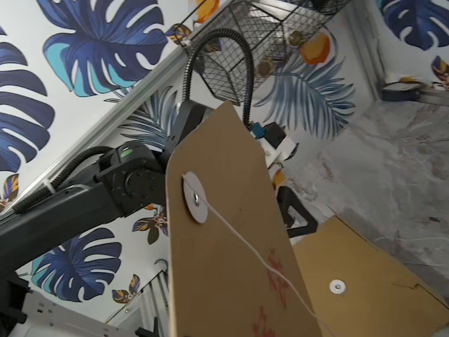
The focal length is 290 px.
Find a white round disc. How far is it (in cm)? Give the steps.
Position in the image: (192, 187)
Edge pixels: (189, 171), (200, 223)
Span in the image = sqrt((200 - 189)**2 + (223 - 171)**2) = 53 px
Actual span ~ 2.4 cm
Depth = focal length * actual span / span in the image = 290 * 2.4 / 53 = 13.1 cm
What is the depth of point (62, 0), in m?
0.530
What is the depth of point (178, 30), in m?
0.599
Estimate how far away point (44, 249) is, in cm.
33.8
